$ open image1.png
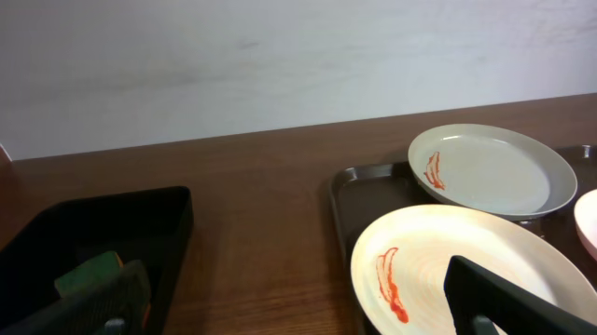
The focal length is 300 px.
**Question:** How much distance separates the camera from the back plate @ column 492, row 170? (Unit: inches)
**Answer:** about 16.2 inches

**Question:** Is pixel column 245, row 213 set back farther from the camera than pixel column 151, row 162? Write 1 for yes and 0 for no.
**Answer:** 0

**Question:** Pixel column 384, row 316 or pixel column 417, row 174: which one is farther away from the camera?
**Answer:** pixel column 417, row 174

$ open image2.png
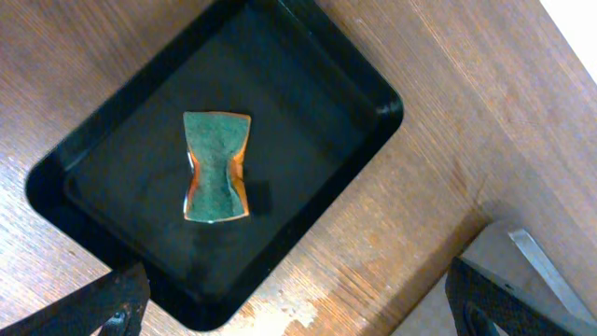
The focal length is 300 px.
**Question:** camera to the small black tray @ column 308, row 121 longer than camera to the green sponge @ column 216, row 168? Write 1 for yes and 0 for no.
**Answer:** 1

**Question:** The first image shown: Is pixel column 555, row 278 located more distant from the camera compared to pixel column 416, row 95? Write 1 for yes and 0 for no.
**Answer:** 0

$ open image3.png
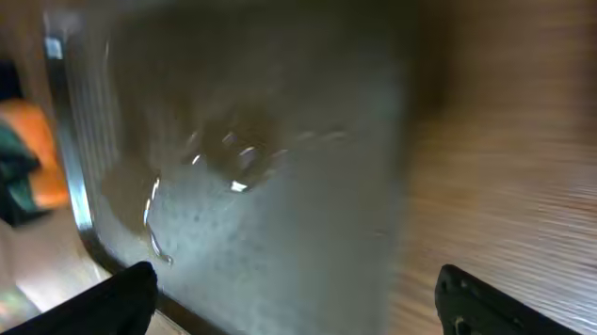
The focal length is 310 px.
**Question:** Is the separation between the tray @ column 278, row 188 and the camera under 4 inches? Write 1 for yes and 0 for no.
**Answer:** 0

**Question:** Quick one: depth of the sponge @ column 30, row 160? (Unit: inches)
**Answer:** about 17.0 inches

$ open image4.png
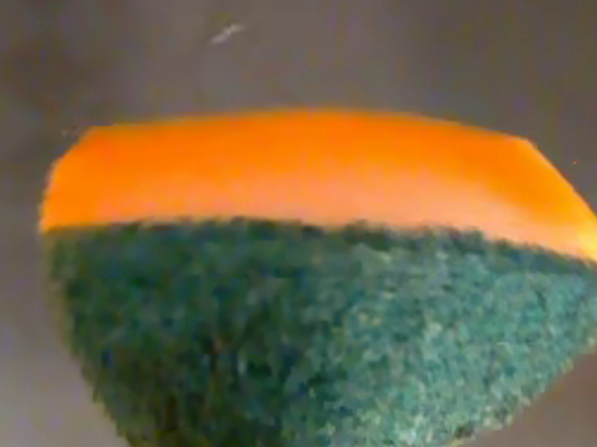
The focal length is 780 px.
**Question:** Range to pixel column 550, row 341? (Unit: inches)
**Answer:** about 2.9 inches

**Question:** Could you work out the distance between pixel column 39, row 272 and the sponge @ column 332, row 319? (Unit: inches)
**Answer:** about 4.0 inches

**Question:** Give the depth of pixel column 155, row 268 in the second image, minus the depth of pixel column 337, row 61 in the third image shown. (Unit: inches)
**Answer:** 4.2 inches

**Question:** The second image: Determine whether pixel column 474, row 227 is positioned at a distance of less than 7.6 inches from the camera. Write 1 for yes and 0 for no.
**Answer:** 0

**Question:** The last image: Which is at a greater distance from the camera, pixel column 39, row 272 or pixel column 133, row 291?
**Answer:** pixel column 39, row 272

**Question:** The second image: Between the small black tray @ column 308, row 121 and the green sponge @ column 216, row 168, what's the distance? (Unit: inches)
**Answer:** about 4.1 inches

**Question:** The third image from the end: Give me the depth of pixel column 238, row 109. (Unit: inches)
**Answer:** about 11.3 inches

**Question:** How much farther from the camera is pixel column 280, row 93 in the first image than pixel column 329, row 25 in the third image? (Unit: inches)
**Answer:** 16.5 inches

